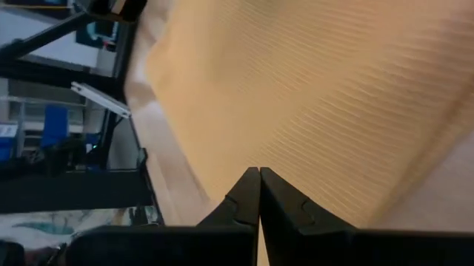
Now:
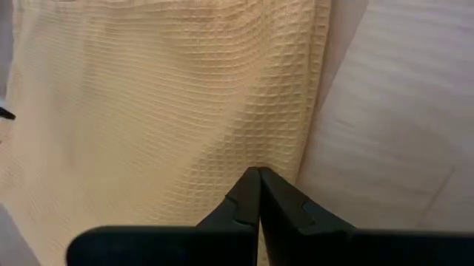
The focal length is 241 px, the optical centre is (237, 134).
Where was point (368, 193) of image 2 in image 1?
out of view
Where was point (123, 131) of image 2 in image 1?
[286, 11]
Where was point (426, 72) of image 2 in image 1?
out of view
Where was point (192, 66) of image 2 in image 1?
out of view
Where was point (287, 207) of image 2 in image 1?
on the gripper
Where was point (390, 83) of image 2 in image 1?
out of view
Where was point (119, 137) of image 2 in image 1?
[280, 18]
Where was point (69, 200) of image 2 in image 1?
[218, 83]
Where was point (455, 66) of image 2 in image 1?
out of view
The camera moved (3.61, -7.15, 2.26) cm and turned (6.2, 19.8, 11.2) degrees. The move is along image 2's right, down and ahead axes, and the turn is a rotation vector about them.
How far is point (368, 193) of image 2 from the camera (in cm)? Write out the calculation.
Same point in image 1: out of view, so can't triangulate
Depth ≈ 8.7 cm
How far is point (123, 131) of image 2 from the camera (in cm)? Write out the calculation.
Same point in image 1: (286, 11)
Lens distortion: small
With the camera's turn undone = (286, 11) rotated by (-6.2, -19.8, -11.2) degrees = (181, 43)
Disparity in y = 43 - 131 = -88 px
Pixels from centre = 43 - 134 = -91 px
Depth = (focal length * move down - pixels from centre * move ahead) / disparity = (241 * (-7.15) - (-91) * 2.26) / (-88) = (-1723.15 - (-205.66)) / (-88) = -1517.49 / (-88) = 17.2 cm
